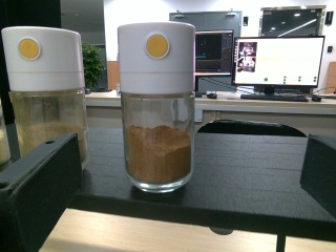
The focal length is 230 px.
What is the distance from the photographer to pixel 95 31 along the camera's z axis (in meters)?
4.769

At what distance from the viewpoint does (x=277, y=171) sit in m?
0.222

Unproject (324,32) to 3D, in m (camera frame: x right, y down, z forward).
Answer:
(2.687, -1.609, 3.841)

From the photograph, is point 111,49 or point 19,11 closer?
point 19,11

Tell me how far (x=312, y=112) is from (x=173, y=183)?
151.3 cm

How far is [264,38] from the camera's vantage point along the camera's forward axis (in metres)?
1.601

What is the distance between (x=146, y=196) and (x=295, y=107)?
1.481m

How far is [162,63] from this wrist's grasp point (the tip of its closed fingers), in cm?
6.3

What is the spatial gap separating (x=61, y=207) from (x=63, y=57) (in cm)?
13.8

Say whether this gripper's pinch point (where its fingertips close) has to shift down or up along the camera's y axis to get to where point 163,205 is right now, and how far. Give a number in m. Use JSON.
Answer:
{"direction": "down", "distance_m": 0.054}

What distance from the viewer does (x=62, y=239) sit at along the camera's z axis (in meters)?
0.436

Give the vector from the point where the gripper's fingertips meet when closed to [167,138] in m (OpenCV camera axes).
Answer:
(-0.010, 0.004, 0.056)

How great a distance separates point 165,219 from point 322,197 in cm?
11.7

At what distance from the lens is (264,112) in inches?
57.20

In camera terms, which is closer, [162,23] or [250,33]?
[162,23]

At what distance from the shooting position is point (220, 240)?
427 mm

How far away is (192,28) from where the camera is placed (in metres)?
0.162

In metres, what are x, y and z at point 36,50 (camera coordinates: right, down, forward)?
(-0.098, -0.056, 0.169)

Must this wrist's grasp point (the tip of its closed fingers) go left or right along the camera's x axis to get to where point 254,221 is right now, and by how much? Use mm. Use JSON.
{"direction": "right", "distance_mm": 52}

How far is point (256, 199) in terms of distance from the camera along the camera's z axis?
0.574 ft

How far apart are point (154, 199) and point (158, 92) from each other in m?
0.083

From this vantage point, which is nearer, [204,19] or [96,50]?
[204,19]

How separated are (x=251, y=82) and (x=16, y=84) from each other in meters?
1.707

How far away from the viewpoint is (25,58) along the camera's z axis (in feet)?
0.557

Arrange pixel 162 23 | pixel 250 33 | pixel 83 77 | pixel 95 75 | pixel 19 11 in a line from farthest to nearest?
pixel 95 75 > pixel 250 33 > pixel 19 11 > pixel 83 77 > pixel 162 23

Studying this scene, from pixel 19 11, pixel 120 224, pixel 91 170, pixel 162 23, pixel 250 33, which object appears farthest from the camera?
pixel 250 33

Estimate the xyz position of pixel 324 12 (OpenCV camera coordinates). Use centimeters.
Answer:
(262.8, -192.1, 378.1)
